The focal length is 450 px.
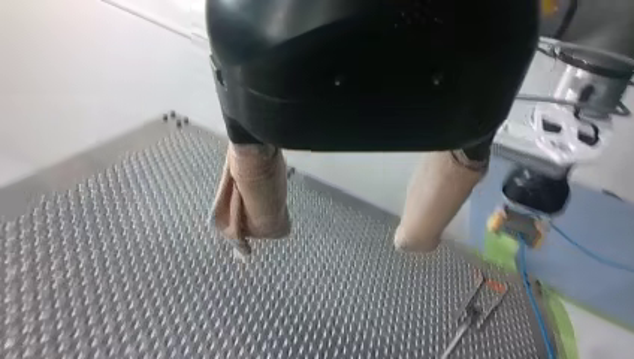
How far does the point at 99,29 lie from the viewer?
1.401 metres

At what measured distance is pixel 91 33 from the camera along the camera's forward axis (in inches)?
55.68

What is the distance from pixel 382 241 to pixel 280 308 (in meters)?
0.282

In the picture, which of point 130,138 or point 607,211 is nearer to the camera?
point 130,138

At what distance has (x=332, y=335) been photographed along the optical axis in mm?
573

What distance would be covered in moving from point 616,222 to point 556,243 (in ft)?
1.135

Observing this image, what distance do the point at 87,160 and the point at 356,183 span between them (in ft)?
2.583

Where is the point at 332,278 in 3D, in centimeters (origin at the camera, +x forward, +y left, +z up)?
(66.7, -1.5, -12.6)

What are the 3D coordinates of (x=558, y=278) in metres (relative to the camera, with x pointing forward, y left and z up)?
(0.918, -0.475, -0.172)

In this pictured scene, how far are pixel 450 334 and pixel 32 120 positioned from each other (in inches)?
63.66

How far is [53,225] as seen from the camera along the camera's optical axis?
1.869ft

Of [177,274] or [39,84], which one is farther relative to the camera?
[39,84]

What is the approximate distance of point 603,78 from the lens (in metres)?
0.456

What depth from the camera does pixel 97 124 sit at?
1.553 m

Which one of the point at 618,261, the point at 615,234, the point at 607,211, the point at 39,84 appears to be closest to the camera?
the point at 618,261

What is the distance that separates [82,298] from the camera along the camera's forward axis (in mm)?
497

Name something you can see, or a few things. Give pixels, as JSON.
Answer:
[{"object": "slim post", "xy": [470, 317]}]

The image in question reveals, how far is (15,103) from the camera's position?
1.603m
